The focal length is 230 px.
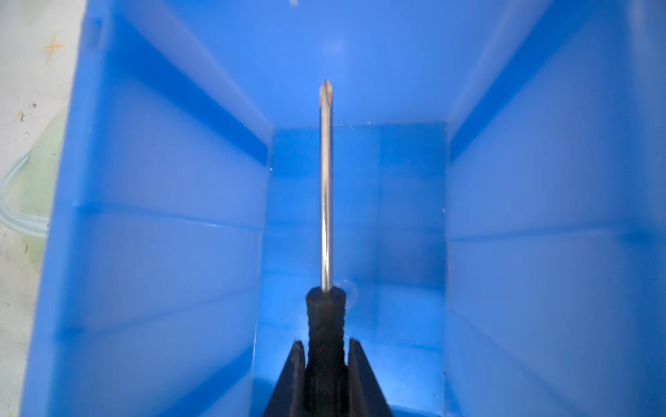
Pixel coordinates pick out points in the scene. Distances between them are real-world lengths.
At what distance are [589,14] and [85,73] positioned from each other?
0.136 m

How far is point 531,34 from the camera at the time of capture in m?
0.072

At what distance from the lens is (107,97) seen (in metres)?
0.074

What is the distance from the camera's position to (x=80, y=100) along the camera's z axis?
0.072 m

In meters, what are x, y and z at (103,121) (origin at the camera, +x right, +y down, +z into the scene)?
(-0.071, -0.028, 0.074)

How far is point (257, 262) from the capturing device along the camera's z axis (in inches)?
6.51

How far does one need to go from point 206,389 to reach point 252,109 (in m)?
0.149

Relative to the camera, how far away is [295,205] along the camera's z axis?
16.8 centimetres

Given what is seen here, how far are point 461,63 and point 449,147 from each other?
0.174 feet

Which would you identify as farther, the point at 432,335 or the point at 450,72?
the point at 432,335

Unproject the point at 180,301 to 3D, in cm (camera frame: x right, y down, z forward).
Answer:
(-6.5, 3.4, 10.3)

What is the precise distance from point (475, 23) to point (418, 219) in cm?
9.5

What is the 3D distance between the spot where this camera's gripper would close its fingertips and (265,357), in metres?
0.090

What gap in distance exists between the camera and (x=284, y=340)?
162 millimetres

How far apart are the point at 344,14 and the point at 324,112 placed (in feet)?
0.113

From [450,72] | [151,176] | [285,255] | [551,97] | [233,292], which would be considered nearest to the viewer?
[551,97]

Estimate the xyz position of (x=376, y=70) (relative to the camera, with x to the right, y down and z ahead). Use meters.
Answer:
(0.024, -0.066, 0.112)

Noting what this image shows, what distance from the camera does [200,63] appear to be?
0.105 m

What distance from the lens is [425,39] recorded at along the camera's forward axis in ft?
0.308

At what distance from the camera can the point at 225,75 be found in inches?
4.68

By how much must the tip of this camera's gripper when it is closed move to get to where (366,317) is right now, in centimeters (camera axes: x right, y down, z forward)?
(2.7, 1.1, 5.8)

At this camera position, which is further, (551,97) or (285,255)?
(285,255)

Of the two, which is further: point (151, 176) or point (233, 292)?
point (233, 292)

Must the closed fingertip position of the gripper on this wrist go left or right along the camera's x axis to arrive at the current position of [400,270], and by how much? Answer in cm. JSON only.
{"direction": "right", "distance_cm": 4.8}

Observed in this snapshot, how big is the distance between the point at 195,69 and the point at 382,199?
121mm

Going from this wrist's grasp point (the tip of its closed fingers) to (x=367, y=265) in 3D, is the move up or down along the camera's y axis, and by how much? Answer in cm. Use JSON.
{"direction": "up", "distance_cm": 2.1}

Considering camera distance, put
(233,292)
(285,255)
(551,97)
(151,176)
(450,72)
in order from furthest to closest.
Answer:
(285,255) → (233,292) → (450,72) → (151,176) → (551,97)
